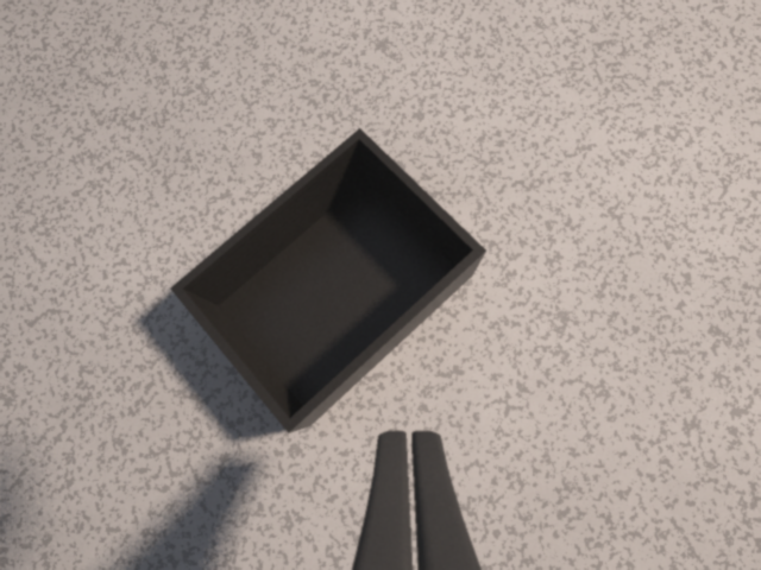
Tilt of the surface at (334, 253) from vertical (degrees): 90
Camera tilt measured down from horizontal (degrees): 77
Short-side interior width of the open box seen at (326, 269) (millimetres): 56
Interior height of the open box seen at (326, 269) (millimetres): 31
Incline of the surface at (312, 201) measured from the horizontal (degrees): 90
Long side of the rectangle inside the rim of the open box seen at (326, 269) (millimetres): 79
